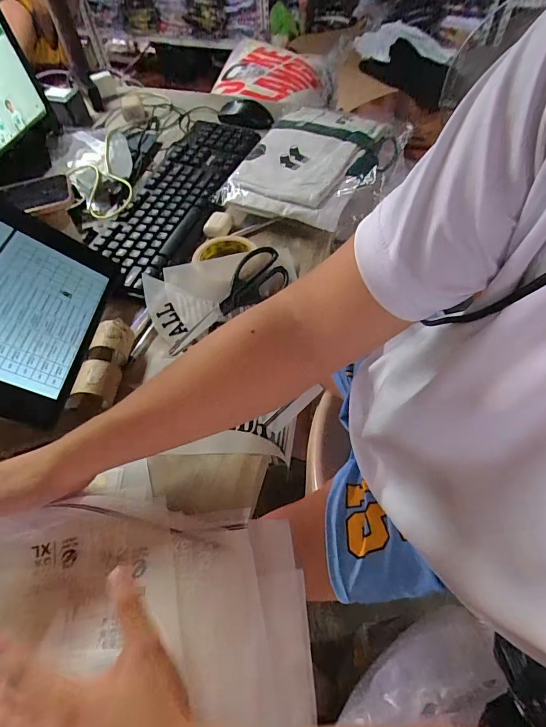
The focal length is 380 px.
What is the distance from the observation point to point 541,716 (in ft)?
1.506

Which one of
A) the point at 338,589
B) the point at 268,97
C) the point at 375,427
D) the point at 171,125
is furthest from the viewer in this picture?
the point at 268,97

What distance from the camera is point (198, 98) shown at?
2.882 feet

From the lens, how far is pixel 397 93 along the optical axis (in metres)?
2.007

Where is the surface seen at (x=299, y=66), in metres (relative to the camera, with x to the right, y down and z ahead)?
(0.078, -0.868, 1.123)

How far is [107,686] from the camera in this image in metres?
0.237

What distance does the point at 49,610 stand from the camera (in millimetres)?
312

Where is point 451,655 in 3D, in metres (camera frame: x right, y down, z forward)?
(0.256, 0.418, 0.550)

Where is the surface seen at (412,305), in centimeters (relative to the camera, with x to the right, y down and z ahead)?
(8.9, -3.7, 24.4)

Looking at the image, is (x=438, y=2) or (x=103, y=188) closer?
(x=103, y=188)

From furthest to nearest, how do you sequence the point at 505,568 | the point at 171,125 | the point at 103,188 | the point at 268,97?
the point at 268,97
the point at 171,125
the point at 103,188
the point at 505,568

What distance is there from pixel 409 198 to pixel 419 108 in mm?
2451

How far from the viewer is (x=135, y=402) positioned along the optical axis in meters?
0.306

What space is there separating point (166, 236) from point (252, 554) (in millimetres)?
451

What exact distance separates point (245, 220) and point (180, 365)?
14.92 inches

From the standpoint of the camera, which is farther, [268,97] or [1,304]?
[268,97]

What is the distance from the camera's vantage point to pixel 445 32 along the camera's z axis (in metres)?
2.004

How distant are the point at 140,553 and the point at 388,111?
237.2cm

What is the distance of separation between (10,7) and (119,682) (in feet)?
7.600

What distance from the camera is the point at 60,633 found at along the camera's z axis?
30.3cm

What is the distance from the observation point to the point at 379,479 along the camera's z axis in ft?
1.574

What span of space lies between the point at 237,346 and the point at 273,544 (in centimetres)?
21.3

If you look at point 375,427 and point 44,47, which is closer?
point 375,427
